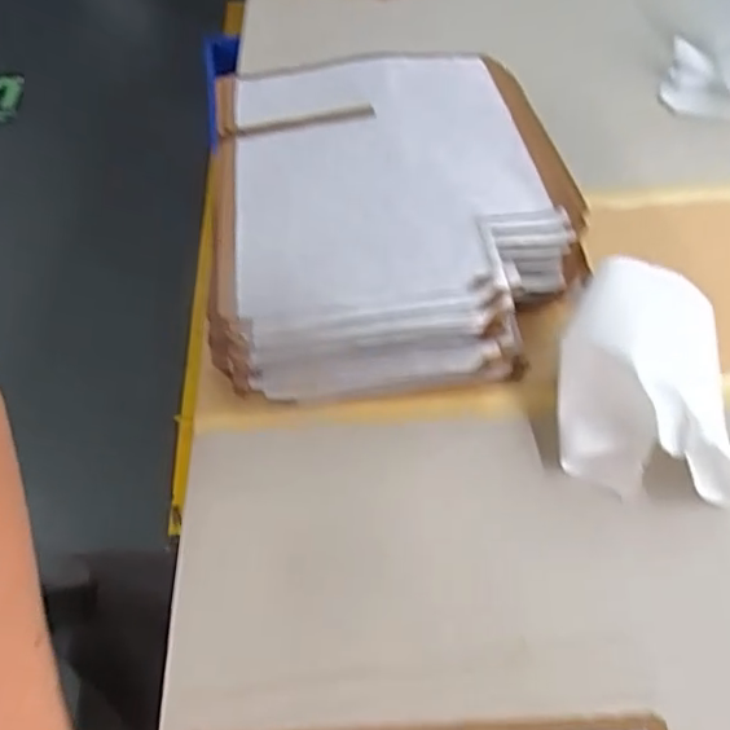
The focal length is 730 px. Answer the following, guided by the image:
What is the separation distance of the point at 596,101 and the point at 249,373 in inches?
19.00

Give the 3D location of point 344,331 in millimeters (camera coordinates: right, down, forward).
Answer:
(-10, -16, 363)

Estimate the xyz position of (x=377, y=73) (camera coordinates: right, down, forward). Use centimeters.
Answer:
(0.9, -20.5, 51.0)

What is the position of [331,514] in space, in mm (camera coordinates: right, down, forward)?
(-16, 74, 359)

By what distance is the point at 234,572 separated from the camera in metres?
0.347

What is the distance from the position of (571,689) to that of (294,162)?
1.073 feet

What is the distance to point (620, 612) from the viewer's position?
0.322 metres

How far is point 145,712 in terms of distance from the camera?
42.4cm

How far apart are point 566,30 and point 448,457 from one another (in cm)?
53.0

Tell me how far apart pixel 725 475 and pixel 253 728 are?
0.786 feet

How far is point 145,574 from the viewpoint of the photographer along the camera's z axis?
1.646 ft

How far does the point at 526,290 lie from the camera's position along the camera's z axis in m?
0.419

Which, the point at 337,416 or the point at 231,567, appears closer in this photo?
the point at 231,567

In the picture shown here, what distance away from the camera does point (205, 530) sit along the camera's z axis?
1.184ft

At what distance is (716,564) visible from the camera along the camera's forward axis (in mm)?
337

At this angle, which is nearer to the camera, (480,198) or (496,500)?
(496,500)

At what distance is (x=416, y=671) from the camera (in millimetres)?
307

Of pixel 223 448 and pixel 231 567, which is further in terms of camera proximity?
pixel 223 448

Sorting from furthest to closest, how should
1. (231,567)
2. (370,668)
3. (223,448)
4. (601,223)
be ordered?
1. (601,223)
2. (223,448)
3. (231,567)
4. (370,668)

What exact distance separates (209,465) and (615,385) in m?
0.211

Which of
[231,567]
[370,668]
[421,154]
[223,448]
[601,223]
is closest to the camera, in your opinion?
[370,668]

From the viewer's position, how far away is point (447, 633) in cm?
31.7

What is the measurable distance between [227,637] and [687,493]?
0.744 feet
